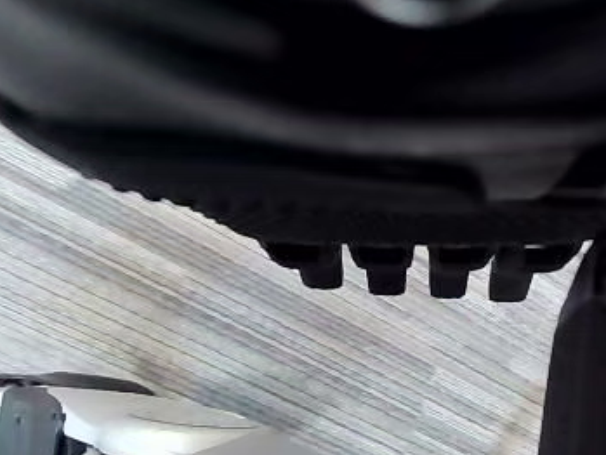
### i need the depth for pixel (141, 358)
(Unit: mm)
I'd say 529 mm.

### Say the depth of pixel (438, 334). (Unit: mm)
About 577 mm from the camera.

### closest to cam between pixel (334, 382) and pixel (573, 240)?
Pixel (573, 240) is nearer the lens.

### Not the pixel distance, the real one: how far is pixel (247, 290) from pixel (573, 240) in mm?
I'd say 511 mm.

